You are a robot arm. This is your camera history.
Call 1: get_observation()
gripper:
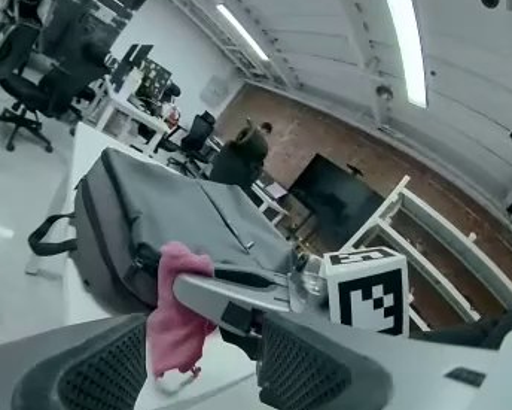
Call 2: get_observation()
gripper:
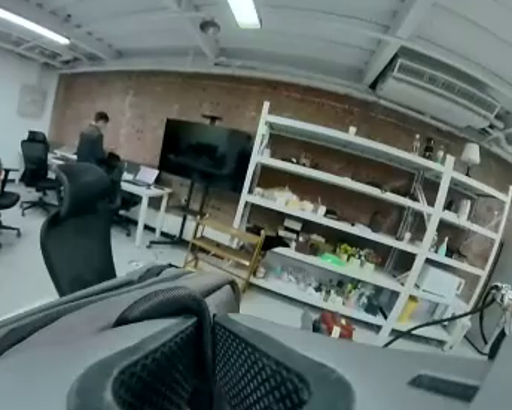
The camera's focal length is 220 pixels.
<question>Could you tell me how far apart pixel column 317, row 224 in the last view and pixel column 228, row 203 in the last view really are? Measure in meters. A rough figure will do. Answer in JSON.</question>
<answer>{"result_m": 1.2}</answer>
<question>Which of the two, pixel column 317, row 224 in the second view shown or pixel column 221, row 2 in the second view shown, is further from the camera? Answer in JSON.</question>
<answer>{"result": "pixel column 317, row 224 in the second view shown"}</answer>
